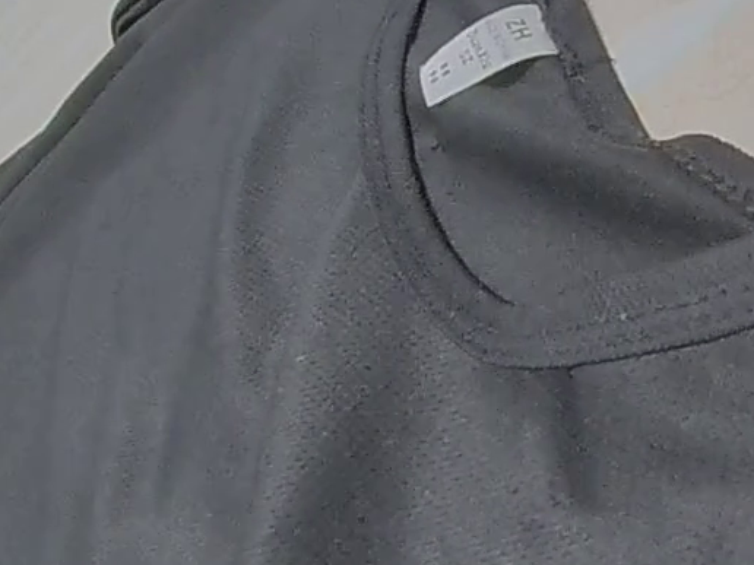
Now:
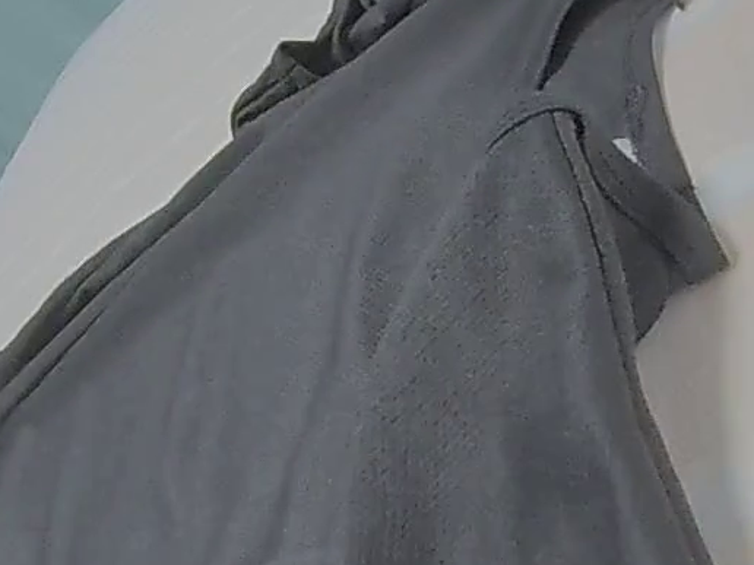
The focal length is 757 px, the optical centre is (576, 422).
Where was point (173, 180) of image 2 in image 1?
[56, 100]
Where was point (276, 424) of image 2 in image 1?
[167, 353]
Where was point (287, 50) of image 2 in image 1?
out of view
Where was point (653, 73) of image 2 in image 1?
out of view
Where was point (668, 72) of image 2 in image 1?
out of view
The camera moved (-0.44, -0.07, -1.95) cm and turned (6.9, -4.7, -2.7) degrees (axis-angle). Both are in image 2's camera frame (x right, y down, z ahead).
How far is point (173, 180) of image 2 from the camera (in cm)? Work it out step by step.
In image 1: (56, 100)
Lens distortion: too large to triangulate
Depth: about 40.1 cm
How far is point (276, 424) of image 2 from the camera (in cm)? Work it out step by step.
In image 1: (167, 353)
Lens distortion: too large to triangulate
Depth: about 22.2 cm
